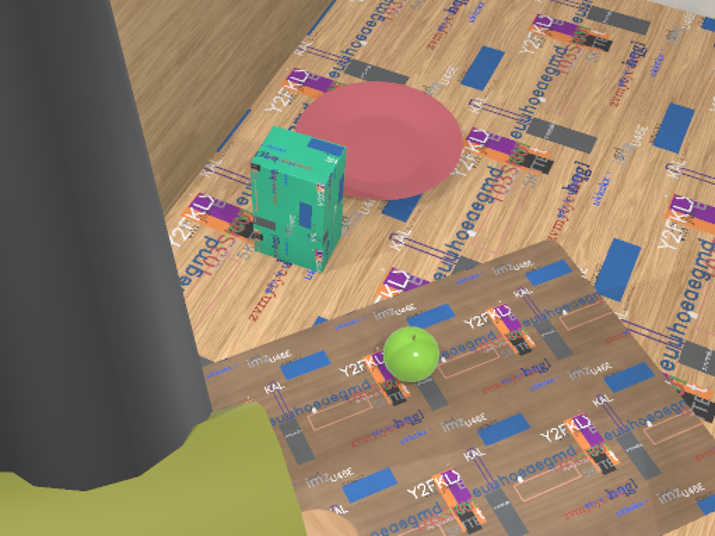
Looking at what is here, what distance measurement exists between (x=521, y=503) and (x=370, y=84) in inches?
25.22

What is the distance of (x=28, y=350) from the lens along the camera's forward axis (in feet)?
0.96

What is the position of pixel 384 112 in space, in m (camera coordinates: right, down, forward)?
(0.037, -0.219, 1.380)

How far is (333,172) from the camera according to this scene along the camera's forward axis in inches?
43.26

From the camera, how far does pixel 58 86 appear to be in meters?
0.31

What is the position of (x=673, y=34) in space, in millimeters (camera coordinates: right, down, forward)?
(475, -352, 1519)

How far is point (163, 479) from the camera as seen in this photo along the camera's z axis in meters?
0.28

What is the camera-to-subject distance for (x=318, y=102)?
1.36 meters

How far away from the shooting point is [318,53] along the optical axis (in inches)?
57.53

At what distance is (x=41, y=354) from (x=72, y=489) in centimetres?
4.2

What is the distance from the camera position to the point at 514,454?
3.496 feet

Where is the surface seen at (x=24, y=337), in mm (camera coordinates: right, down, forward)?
(-103, 22, 292)

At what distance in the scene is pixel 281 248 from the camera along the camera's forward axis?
47.08 inches

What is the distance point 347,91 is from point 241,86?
24.5 centimetres

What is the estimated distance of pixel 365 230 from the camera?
1.25 meters
